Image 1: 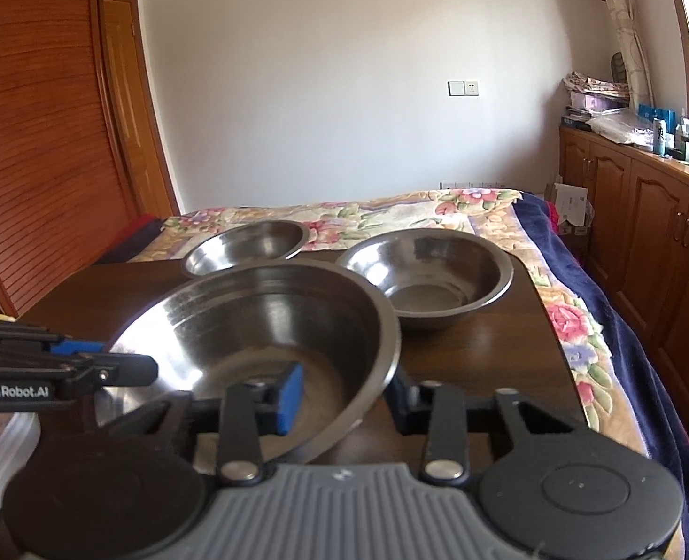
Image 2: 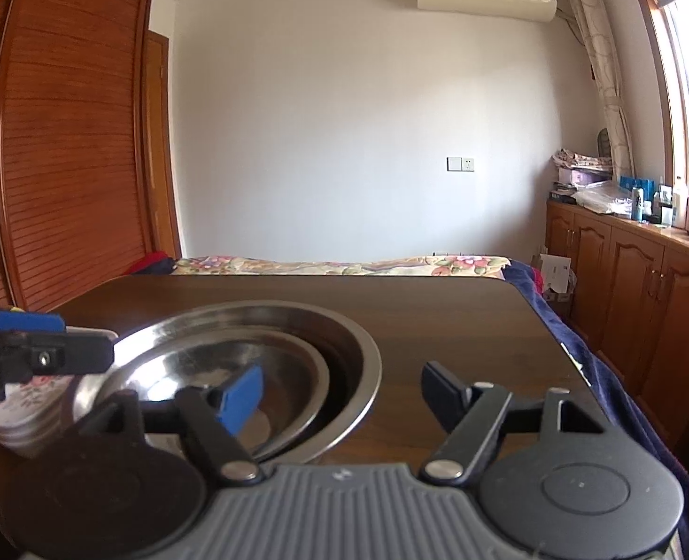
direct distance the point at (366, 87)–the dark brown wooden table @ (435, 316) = 6.3 ft.
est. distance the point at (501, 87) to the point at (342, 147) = 3.5 ft.
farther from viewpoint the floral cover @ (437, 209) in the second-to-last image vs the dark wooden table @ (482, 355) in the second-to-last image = The floral cover.
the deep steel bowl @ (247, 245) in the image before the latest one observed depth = 1.2 ft.
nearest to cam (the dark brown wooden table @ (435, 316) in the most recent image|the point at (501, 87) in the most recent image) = The dark brown wooden table @ (435, 316) in the most recent image.
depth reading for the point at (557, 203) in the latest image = 5.6 ft.
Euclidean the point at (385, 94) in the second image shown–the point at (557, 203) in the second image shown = 3.9 ft.
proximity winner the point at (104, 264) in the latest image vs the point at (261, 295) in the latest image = The point at (261, 295) in the latest image.
